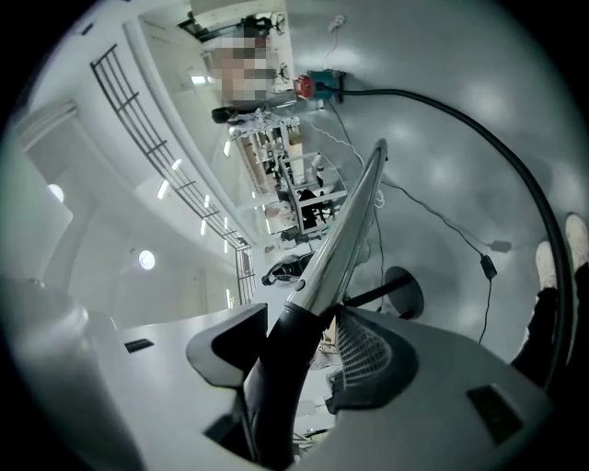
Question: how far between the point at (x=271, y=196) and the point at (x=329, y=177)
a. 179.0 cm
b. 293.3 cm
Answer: b

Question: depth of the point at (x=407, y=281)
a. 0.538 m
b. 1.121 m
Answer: b

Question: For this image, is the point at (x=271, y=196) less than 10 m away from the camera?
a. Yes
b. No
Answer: a

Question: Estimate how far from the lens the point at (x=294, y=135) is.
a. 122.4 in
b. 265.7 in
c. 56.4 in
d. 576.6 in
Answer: a

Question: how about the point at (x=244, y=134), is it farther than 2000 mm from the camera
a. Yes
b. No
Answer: a

